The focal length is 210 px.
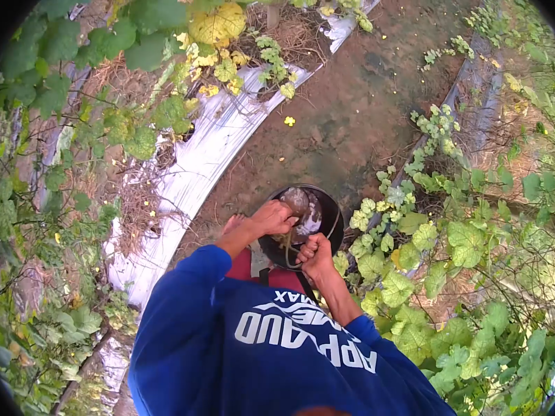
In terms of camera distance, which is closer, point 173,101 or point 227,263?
point 227,263

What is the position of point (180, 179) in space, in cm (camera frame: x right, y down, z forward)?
(-52.4, -15.6, 106.2)

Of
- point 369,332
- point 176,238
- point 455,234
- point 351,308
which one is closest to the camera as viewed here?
point 369,332

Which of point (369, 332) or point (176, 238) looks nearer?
point (369, 332)

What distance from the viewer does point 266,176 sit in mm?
1229

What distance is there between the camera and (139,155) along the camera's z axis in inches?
24.03

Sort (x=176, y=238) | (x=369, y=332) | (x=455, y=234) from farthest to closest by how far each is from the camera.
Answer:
(x=176, y=238) > (x=455, y=234) > (x=369, y=332)

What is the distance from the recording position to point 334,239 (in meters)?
0.738

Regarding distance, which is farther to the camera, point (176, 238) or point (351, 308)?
point (176, 238)

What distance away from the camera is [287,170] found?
125.2 cm

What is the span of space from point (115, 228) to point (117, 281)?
0.395 meters

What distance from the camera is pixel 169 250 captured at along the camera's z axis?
3.853ft

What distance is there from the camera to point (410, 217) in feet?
3.543

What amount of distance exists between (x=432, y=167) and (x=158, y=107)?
61.14 inches

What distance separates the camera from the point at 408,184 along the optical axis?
42.58 inches

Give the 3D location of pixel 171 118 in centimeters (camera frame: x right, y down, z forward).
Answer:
(-41.7, -35.2, 70.6)

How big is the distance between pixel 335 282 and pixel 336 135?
98.7cm

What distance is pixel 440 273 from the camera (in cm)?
69.6

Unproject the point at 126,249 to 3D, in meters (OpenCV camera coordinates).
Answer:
(-0.986, 0.257, 1.109)

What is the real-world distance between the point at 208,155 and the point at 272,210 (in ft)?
2.242

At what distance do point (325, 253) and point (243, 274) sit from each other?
26.0 centimetres

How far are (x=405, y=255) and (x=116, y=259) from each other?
1.760 metres

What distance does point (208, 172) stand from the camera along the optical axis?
1.099 metres
